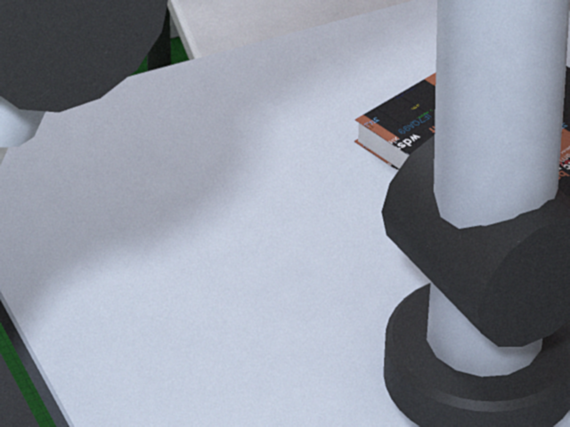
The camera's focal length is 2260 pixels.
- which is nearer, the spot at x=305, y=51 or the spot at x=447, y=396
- The spot at x=447, y=396 is closest.
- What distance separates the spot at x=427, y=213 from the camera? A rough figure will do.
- I'd estimate 1.2 m.
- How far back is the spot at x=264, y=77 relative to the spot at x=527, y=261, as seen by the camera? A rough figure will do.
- Roughly 0.3 m farther from the camera.
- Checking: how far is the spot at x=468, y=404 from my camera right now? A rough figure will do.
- It's 1.3 m away.
